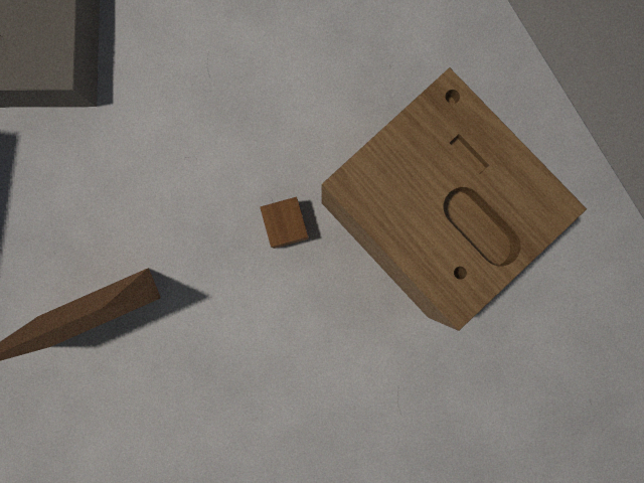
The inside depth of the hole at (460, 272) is 14 mm.
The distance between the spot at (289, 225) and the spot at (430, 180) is 97 mm.
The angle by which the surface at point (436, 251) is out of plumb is 90 degrees.
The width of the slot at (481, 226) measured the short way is 22 mm.
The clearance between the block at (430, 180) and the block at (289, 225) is 15 mm.
